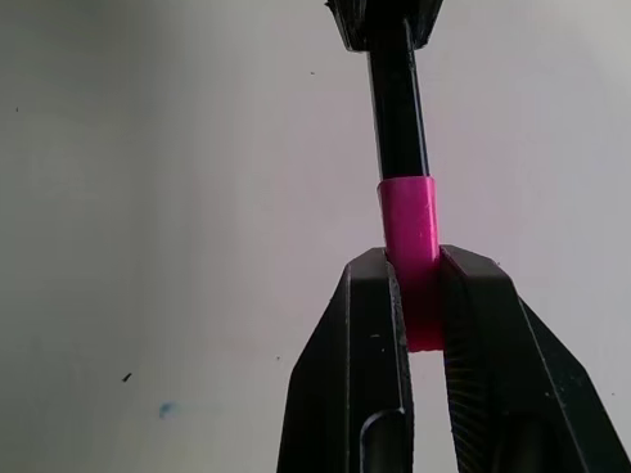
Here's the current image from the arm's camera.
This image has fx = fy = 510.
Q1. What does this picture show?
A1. It shows a black gripper holding a pink and black rod-shaped object in front of a pale, lightly marked surface.

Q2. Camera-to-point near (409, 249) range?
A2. That's 9.1 cm.

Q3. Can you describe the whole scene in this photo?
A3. Two black gripper fingers reach in from the bottom and close around a bright pink cylindrical piece. A black rod extends from the pink piece up to a dark part at the top edge. Behind them is a plain pale surface with a few small dark specks and a faint blue mark.

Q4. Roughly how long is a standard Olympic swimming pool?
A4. An Olympic swimming pool is 50 metres long.

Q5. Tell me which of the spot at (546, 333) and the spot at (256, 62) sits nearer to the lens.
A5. The spot at (546, 333) is closer to the camera.

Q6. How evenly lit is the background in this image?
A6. It is unevenly lit, with the left side looking darker than the right.

